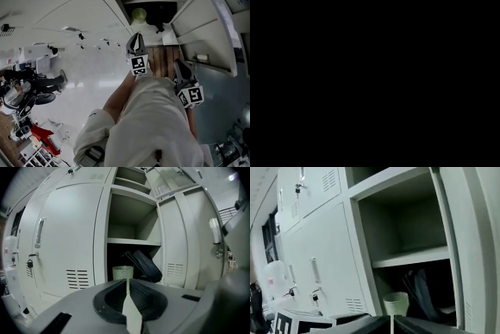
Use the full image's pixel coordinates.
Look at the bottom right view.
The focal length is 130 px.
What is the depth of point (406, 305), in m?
0.369
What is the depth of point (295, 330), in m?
0.133
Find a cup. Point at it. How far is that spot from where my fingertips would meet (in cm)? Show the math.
Where the fingertips would meet: pixel (383, 314), depth ≈ 10.7 cm
Cup: pixel (395, 304), depth ≈ 36.6 cm
Ahead = object depth - fingertip depth = 36.6 - 10.7 = 25.9 cm
Right of the fingertips ≈ 1.9 cm
Down from the fingertips ≈ 9.5 cm
Total distance = sqrt(ahead^2 + right^2 + down^2) = sqrt(25.9^2 + 1.9^2 + 9.5^2) = 27.7 cm
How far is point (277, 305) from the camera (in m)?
1.210
